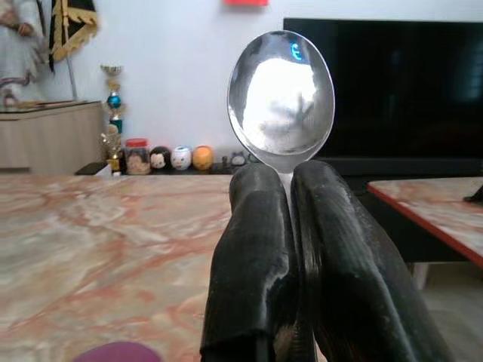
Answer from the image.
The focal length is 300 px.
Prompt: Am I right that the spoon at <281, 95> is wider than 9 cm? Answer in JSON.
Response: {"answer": false}

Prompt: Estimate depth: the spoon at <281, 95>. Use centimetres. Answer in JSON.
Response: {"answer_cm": 11.3}

